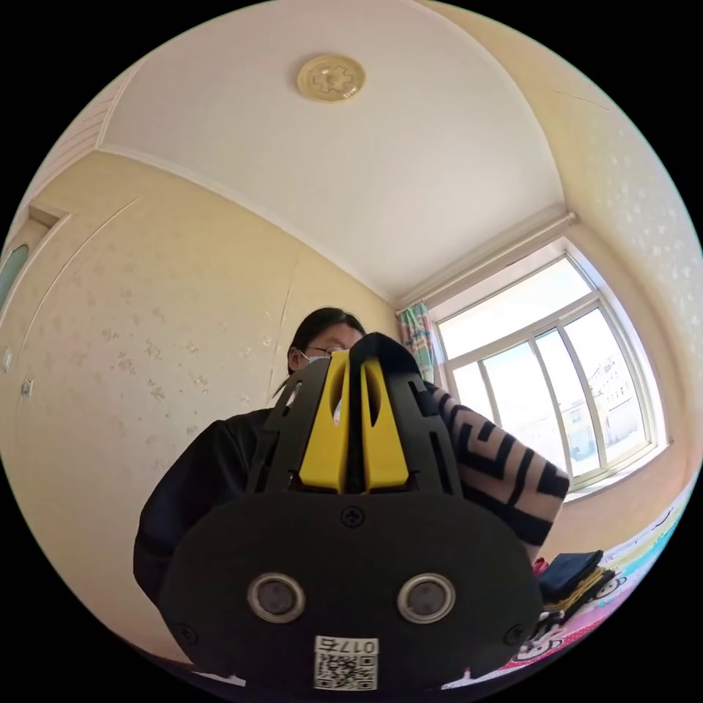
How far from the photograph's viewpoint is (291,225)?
1408mm

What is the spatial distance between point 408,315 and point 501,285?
0.993m

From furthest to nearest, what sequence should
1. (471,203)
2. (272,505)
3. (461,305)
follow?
(461,305) > (471,203) > (272,505)

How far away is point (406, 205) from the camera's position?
1286 millimetres

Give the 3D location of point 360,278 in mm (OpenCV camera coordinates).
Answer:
(86, -790, 1940)

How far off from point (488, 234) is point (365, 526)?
2169 mm

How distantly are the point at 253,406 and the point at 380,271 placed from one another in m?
1.642

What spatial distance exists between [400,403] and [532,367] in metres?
1.873

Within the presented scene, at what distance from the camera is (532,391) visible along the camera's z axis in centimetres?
121.9

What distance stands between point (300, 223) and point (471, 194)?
139.1cm

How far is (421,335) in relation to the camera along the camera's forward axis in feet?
6.094

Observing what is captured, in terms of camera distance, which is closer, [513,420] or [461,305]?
[513,420]

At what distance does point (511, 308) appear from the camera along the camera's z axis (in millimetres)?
1526

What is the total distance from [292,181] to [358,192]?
1.604 ft

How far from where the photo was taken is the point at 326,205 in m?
1.290

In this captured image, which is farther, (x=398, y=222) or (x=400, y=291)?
(x=400, y=291)

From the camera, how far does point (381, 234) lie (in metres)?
1.523

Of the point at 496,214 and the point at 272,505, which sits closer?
the point at 272,505

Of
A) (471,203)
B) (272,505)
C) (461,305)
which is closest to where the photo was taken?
(272,505)

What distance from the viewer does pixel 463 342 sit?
182.8cm

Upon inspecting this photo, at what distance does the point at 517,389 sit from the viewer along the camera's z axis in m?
1.323

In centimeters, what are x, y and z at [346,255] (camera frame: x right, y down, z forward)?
(-5.4, -92.8, 170.8)

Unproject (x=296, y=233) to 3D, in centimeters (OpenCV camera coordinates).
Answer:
(-46.0, -102.8, 146.7)
